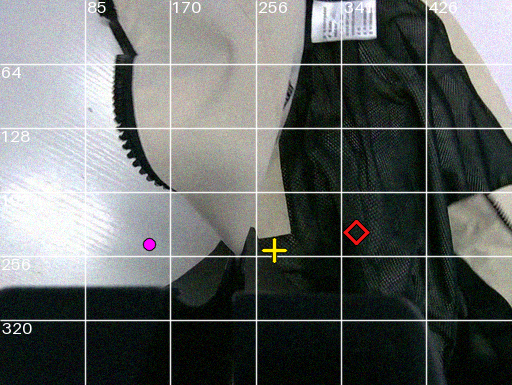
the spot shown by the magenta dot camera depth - 284mm
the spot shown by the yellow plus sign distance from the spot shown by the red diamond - 71mm
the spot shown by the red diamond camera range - 264mm
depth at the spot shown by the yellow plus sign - 265mm
